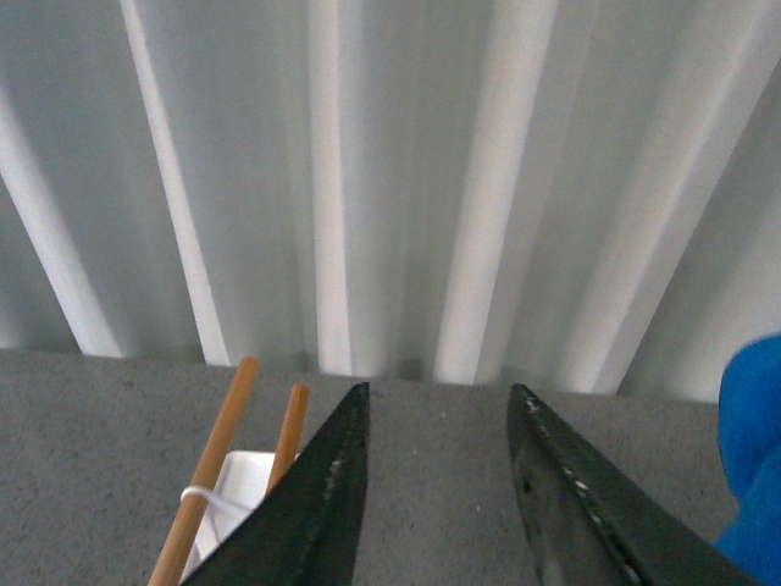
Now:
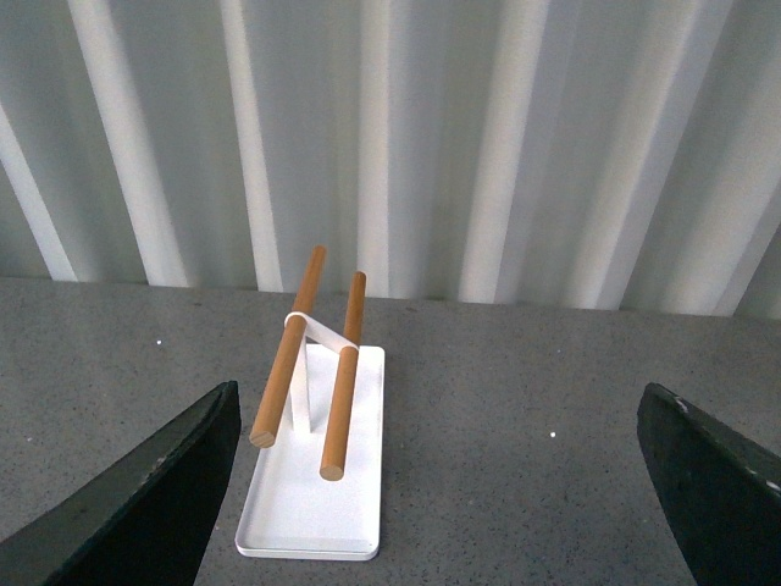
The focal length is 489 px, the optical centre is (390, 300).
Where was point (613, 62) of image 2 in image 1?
[622, 125]
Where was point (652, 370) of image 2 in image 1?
[654, 489]
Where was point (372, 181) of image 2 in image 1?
[328, 254]
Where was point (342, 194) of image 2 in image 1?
[295, 262]
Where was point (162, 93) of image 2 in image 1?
[70, 149]
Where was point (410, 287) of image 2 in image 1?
[377, 363]
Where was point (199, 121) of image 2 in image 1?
[121, 178]
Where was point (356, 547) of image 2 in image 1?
out of view
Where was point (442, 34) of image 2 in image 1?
[408, 88]
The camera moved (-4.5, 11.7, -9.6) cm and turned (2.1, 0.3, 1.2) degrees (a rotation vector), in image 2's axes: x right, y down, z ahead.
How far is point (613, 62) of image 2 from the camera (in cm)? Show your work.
Match in image 1: (622, 125)
Lens distortion: small
With the camera's turn undone = (622, 125) rotated by (-2.1, -0.3, -1.2) degrees = (613, 141)
Shift in y = 141 − 62 = 79 px
Pixels from centre = 141 − 300 = -159 px
Depth = (focal length × move down − pixels from centre × move ahead) ÷ shift = (489 × 11.7 − (-159) × (-9.6)) ÷ 79 = (5721.3 − 1526.4) ÷ 79 = 4194.9 ÷ 79 = 53.1 cm
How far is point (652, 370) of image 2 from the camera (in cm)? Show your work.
Match in image 1: (654, 489)
Lens distortion: small
With the camera's turn undone = (654, 489) rotated by (-2.1, -0.3, -1.2) degrees = (659, 504)
Shift in y = 504 − 370 = 134 px
Pixels from centre = 504 − 300 = 204 px
Depth = (focal length × move down − pixels from centre × move ahead) ÷ shift = (489 × 11.7 − 204 × (-9.6)) ÷ 134 = (5721.3 − (-1958.4)) ÷ 134 = 7679.7 ÷ 134 = 57.3 cm
